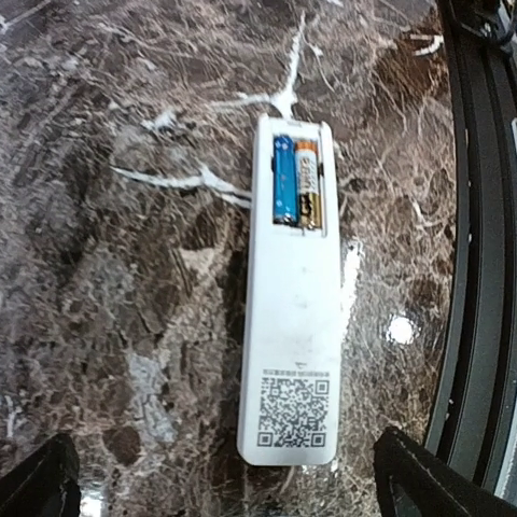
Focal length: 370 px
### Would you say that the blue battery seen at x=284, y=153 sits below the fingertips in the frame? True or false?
False.

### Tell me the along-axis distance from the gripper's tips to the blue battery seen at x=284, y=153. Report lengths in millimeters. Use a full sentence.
The forward distance from the fingertips along the gripper's pointing direction to the blue battery seen at x=284, y=153 is 101 mm.

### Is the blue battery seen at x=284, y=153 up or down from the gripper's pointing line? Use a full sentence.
For pointing at the blue battery seen at x=284, y=153, the required vertical shift in the tool frame is up.

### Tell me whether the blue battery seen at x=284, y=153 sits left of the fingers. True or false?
false

